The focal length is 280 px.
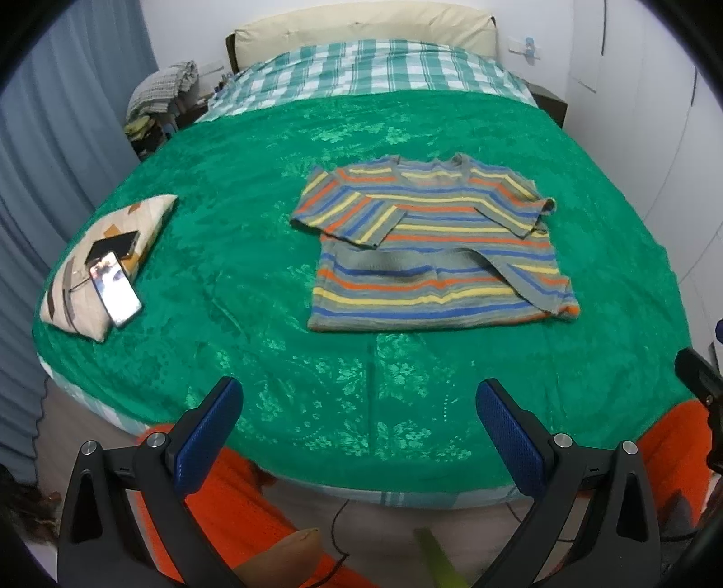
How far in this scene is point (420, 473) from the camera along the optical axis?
25.6 cm

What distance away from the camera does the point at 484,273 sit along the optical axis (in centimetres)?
36.3

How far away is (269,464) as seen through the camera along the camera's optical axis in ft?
0.932

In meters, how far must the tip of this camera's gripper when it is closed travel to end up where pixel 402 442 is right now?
0.185

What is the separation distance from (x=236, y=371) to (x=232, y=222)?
30.2 cm

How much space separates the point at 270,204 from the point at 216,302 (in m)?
0.226

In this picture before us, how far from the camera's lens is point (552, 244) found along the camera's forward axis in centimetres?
38.9

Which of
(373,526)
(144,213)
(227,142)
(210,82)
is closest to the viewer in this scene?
(144,213)

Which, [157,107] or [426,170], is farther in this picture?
[157,107]

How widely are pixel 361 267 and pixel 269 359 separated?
6.89 inches

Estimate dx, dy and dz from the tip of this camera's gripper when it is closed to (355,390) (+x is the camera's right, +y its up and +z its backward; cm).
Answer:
(-0.2, -6.5, -16.9)

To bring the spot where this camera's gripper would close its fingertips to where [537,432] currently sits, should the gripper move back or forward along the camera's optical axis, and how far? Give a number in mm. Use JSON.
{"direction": "back", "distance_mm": 62}

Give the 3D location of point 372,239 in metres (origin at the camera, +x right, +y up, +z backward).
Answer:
(0.023, 0.093, -0.419)

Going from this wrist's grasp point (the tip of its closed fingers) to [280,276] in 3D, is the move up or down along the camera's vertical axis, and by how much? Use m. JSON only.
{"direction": "up", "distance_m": 0.069}

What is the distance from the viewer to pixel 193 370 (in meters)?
0.320

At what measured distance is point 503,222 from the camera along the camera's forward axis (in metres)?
0.416

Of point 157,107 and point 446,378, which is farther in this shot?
point 157,107

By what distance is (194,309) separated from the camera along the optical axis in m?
0.382

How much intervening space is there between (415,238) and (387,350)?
187 millimetres

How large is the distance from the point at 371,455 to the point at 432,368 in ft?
0.392

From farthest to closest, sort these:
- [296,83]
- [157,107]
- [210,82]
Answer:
[210,82], [157,107], [296,83]

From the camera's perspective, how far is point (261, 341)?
1.120 ft

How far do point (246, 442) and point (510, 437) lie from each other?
0.299 m

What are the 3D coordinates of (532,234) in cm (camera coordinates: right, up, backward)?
(30.0, 11.2, -40.0)

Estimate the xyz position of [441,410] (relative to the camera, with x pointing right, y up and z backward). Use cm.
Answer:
(9.1, -12.0, -27.8)

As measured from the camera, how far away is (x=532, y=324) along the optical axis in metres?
0.317
